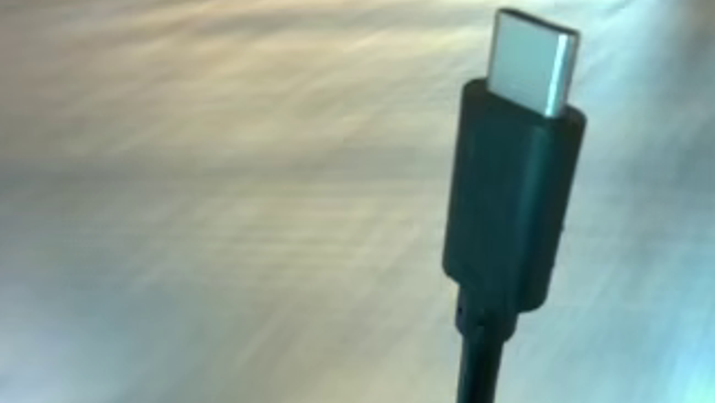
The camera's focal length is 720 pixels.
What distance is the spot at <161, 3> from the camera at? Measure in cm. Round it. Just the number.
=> 18
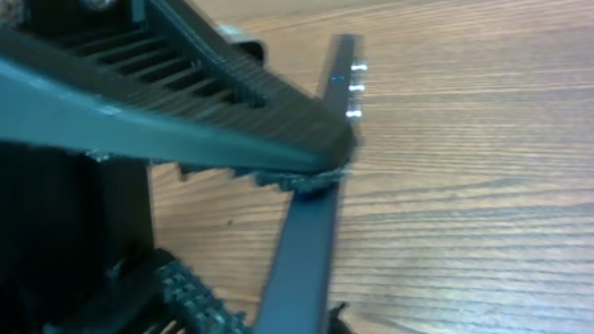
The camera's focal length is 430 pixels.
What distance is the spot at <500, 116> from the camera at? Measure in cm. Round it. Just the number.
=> 36
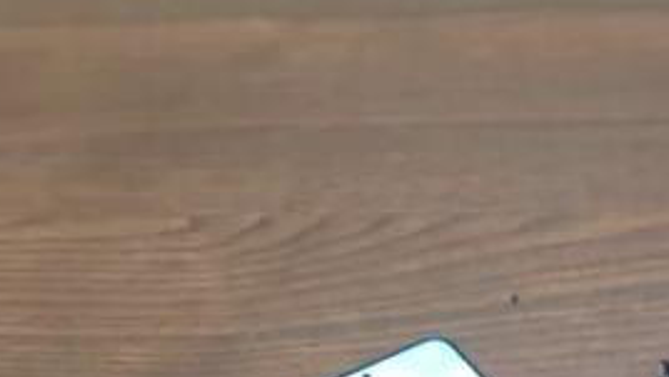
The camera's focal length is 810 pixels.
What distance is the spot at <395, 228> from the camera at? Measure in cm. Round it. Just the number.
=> 40
